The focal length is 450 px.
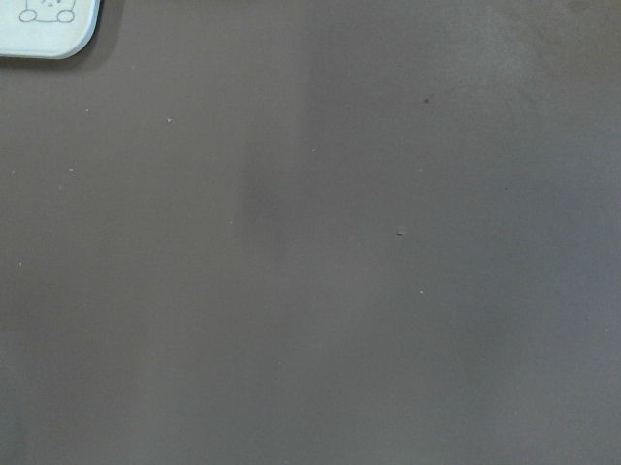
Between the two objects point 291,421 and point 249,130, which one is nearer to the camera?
point 291,421

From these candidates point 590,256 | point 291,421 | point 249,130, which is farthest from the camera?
point 249,130

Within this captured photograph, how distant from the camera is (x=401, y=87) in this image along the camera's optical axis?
31.8 cm

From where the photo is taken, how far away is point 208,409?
0.334m

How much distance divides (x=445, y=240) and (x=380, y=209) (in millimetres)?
49

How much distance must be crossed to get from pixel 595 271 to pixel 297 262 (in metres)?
0.193

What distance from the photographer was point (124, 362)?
0.354 m

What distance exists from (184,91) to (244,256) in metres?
0.142

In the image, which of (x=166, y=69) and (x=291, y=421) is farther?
(x=166, y=69)

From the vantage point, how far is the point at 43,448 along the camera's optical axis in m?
0.365

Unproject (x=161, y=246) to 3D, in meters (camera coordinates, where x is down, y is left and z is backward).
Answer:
(0.012, 0.118, -0.353)

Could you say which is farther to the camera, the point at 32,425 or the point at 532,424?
the point at 32,425

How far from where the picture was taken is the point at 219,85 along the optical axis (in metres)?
0.352

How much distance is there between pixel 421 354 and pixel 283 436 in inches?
4.50

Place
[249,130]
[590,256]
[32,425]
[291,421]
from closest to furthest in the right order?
1. [590,256]
2. [291,421]
3. [249,130]
4. [32,425]

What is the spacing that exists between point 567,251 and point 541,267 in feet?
0.060

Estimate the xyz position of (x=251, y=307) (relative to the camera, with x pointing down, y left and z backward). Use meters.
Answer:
(0.057, 0.044, -0.331)

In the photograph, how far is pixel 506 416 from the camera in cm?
28.5

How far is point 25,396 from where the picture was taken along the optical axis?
37.3 cm

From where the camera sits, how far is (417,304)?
0.996 feet

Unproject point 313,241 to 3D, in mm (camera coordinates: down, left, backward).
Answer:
(8, -2, -324)

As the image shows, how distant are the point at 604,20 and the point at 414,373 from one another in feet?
0.861

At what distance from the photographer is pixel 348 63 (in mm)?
329
